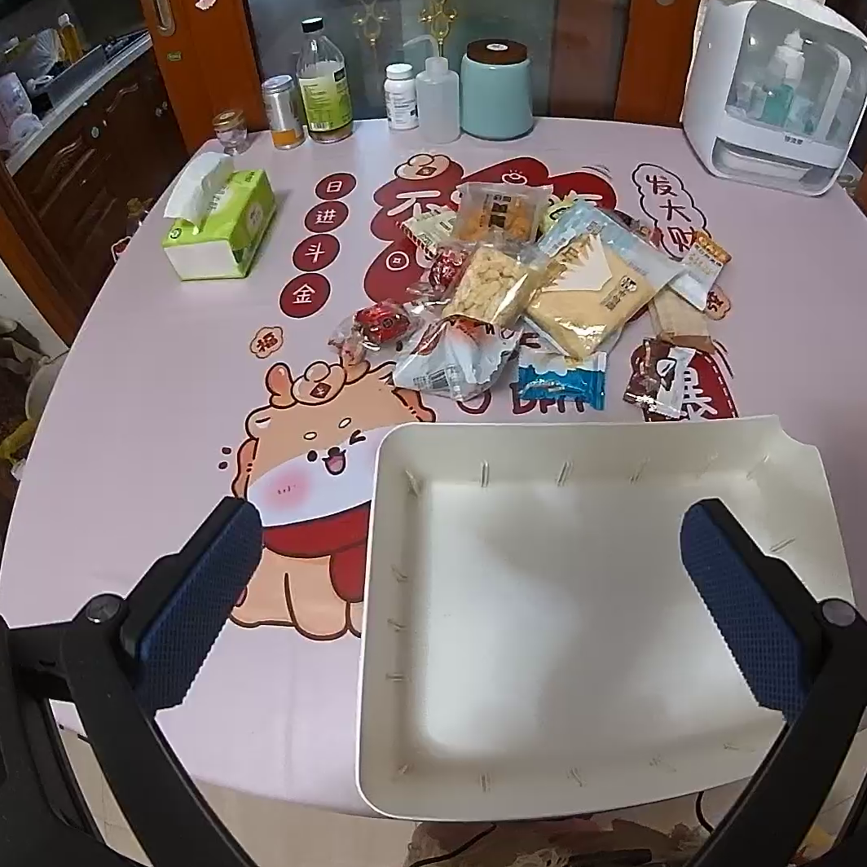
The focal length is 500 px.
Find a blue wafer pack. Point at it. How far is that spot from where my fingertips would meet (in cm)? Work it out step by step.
Where the fingertips would meet: at (464, 491), depth ≈ 13.1 cm
Blue wafer pack: at (548, 376), depth ≈ 42.1 cm
Forward = object depth − fingertip depth = 42.1 − 13.1 = 29.0 cm
Right of the fingertips ≈ 7.0 cm
Down from the fingertips ≈ -2.1 cm
Total distance = √(forward² + right² + down²) = √(29.0² + 7.0² + (-2.1)²) = 29.9 cm
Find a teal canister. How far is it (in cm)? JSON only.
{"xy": [494, 78], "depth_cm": 61.3}
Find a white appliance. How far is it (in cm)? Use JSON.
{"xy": [784, 75], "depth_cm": 51.1}
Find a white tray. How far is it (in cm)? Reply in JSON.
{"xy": [548, 663], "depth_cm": 29.9}
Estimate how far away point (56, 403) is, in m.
0.426
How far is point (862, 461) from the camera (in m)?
0.378
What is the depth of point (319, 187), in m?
0.629
